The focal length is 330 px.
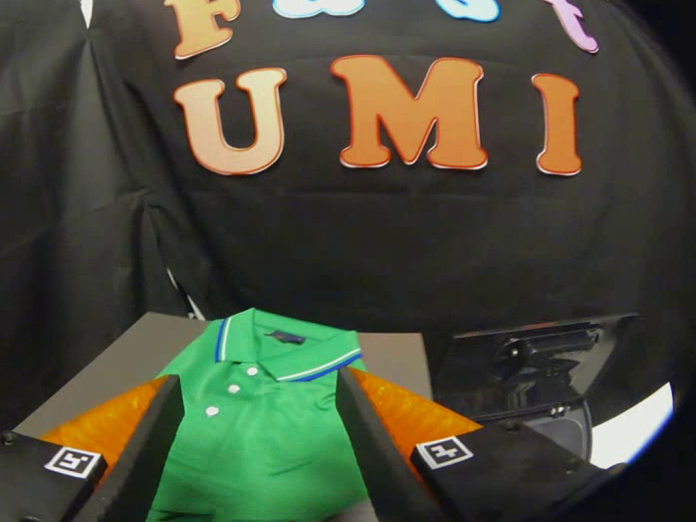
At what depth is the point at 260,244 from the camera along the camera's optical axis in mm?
940

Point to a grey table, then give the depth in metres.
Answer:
[398, 355], 0.338 metres

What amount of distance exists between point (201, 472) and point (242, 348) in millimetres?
168

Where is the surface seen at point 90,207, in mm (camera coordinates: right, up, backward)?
(-703, 171, -688)

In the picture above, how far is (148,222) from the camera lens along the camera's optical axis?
2.941ft

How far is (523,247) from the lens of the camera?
827 mm

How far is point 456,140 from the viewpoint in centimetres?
73.3

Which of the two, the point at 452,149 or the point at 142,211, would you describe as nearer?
the point at 452,149

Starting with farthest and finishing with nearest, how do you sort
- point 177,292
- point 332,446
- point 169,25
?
point 177,292, point 169,25, point 332,446

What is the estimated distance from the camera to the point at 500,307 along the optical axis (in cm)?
91.1

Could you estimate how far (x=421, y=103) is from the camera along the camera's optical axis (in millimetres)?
700

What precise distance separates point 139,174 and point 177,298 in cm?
51.4

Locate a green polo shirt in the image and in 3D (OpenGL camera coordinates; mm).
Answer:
[257,434], at (-63, -164, -225)

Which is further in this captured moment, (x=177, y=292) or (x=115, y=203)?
(x=177, y=292)

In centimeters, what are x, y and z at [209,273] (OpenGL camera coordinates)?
(-47.5, -5.3, -105.7)

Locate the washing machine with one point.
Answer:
(532, 374)

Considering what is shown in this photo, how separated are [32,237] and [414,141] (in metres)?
1.000

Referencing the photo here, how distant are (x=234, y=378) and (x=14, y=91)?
95.0 centimetres

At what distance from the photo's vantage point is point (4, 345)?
0.423 m

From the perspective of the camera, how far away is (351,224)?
0.873 metres
